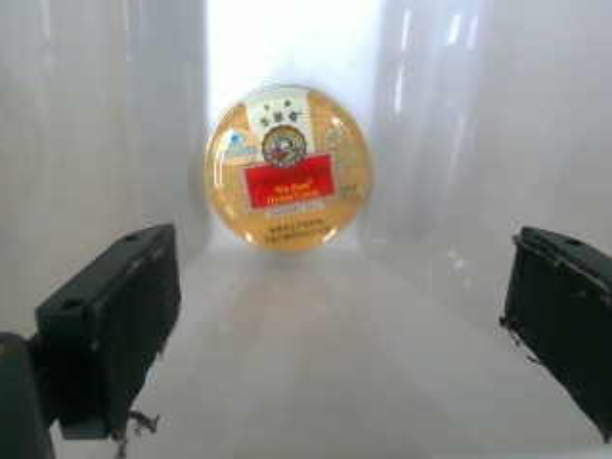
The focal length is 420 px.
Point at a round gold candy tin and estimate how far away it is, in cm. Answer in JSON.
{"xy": [285, 165], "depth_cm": 19.8}
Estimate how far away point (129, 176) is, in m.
0.20
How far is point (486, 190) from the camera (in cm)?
21.5
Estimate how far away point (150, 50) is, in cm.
18.0
